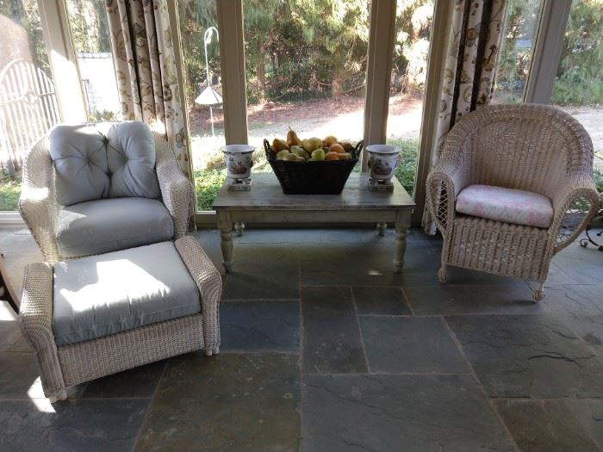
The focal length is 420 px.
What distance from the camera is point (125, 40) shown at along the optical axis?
241 centimetres

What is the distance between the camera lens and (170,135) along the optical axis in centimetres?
262

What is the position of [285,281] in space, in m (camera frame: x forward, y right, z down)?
(2.44, -0.09, 0.32)

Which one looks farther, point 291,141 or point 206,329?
point 291,141

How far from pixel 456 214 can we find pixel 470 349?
2.53 feet

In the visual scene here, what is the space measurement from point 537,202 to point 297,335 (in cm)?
145

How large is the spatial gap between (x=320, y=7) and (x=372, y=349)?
79.2 inches

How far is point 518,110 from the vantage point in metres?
2.49

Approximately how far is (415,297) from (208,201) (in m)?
1.64

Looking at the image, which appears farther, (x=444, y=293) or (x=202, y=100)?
(x=202, y=100)

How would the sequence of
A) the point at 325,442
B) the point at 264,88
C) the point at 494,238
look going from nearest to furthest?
the point at 325,442 → the point at 494,238 → the point at 264,88

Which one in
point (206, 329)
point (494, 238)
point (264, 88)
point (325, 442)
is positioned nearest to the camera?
point (325, 442)

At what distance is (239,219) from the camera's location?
2371 millimetres

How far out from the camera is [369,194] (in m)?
2.45

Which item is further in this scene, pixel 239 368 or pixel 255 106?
pixel 255 106

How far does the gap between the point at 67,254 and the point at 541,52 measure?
9.75 ft

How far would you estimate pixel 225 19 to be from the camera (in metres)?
2.56

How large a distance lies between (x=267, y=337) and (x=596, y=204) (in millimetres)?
1719

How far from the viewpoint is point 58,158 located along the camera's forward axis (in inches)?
88.7

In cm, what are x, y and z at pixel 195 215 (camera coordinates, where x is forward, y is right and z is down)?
(307, -77, -8)

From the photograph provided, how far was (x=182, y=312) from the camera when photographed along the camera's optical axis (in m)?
1.70

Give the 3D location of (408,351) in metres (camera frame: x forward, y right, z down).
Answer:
(1.90, 0.48, 0.57)

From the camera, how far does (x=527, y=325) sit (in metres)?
2.08
